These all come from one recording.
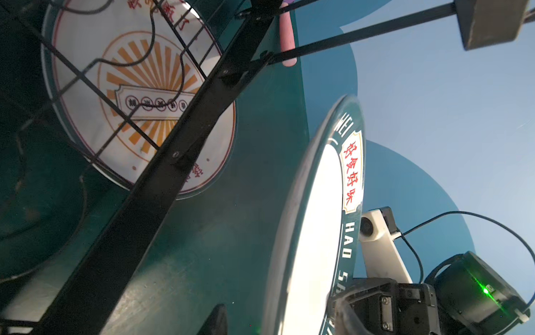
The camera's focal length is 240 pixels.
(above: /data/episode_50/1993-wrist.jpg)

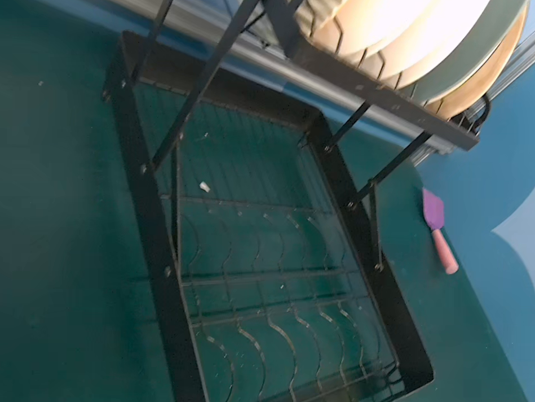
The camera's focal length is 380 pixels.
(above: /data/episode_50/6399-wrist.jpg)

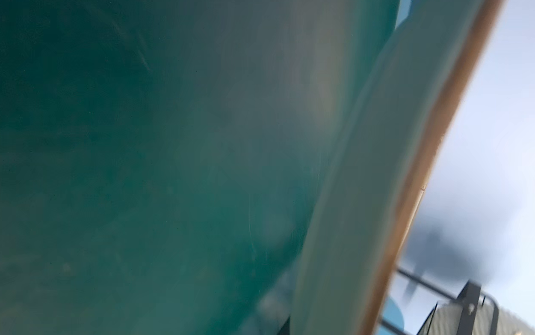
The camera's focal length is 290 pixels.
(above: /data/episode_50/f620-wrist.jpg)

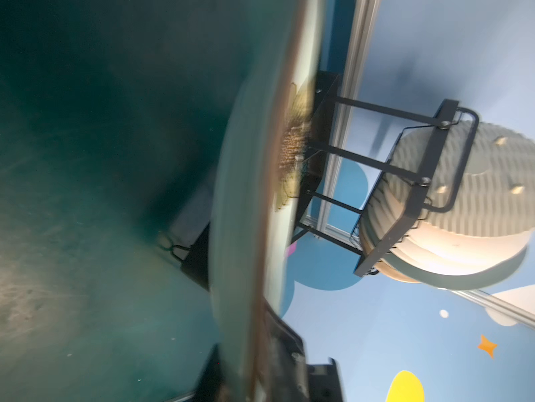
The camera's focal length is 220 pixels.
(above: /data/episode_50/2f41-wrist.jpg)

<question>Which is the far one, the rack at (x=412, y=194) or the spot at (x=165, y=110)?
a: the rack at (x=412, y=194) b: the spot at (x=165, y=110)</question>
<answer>a</answer>
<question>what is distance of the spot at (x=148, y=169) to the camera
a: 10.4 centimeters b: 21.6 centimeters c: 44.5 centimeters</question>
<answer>b</answer>
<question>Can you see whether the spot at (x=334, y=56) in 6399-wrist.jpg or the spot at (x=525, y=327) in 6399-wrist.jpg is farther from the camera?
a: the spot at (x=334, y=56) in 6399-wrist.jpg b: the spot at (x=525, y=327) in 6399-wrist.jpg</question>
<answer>b</answer>
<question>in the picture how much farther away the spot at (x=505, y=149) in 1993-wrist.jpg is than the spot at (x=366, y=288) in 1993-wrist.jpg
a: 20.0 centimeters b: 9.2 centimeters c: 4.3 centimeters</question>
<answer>a</answer>
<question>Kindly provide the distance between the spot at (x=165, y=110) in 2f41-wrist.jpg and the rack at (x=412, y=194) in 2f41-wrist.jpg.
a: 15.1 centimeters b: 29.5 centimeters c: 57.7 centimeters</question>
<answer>b</answer>
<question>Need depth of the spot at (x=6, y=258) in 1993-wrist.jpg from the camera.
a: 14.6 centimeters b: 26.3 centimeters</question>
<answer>a</answer>
